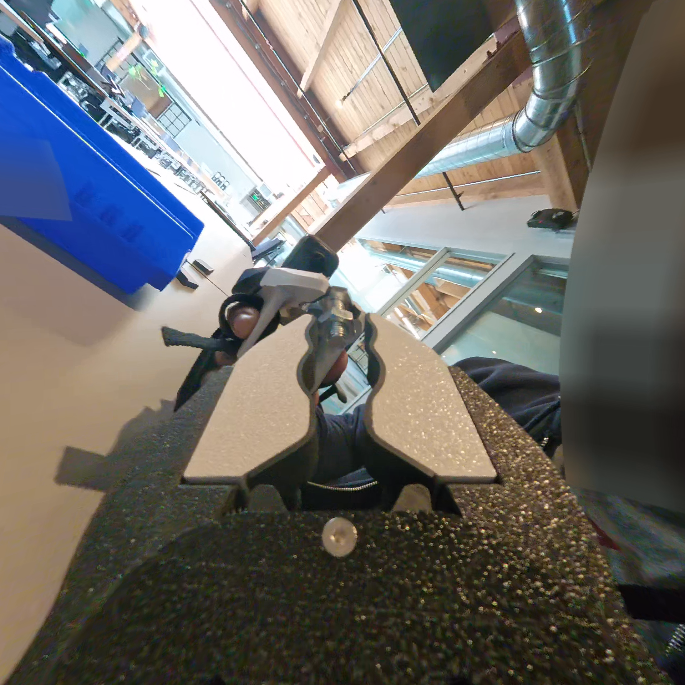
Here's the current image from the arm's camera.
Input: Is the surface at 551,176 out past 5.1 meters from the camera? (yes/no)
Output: no
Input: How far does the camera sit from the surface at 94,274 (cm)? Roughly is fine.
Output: Roughly 31 centimeters from the viewpoint.
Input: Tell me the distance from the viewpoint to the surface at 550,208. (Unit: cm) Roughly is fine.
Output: 257 centimeters from the camera.
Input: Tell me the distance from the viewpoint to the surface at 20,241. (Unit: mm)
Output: Its depth is about 261 millimeters.
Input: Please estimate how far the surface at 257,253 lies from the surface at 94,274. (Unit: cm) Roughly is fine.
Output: approx 210 centimeters
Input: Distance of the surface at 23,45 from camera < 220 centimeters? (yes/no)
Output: no
